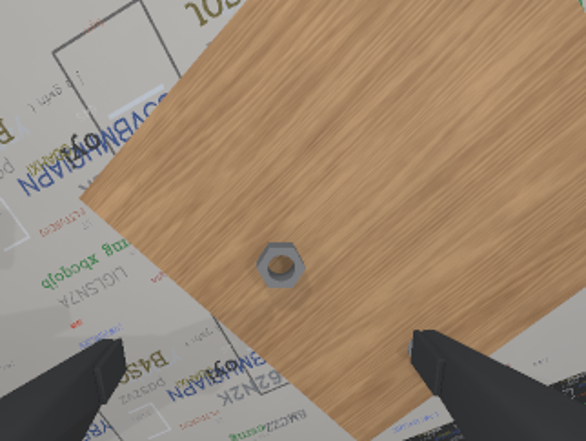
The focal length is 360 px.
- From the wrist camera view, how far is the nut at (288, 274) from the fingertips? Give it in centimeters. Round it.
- About 10cm from the nut at (288, 274).
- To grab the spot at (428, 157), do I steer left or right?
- My answer: right.
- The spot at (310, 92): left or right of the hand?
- Right, no doubt.
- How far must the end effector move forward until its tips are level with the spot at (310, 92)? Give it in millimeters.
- 99mm.
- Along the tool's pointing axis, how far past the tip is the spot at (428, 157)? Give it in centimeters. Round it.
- Still 10cm.
